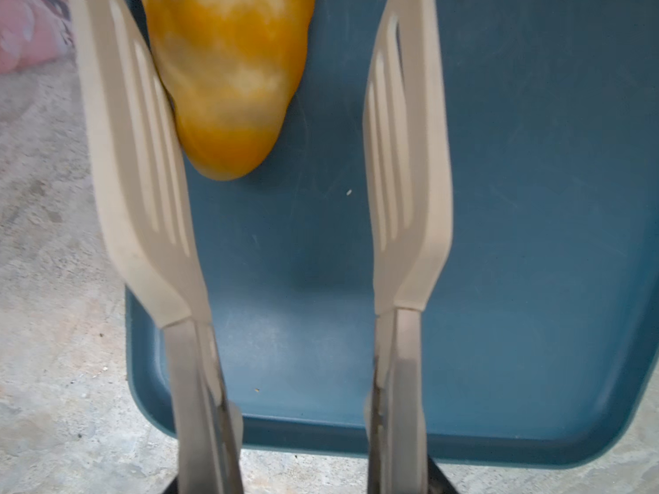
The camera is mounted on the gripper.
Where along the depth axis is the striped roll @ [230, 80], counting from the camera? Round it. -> 4 inches
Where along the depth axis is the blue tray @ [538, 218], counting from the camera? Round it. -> 6 inches
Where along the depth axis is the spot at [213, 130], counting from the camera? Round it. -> 4 inches
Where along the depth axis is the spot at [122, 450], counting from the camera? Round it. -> 6 inches
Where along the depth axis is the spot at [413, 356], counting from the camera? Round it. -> 3 inches
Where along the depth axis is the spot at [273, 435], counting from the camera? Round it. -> 6 inches
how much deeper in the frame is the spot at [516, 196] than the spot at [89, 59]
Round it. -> 4 inches
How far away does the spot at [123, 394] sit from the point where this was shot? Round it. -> 6 inches
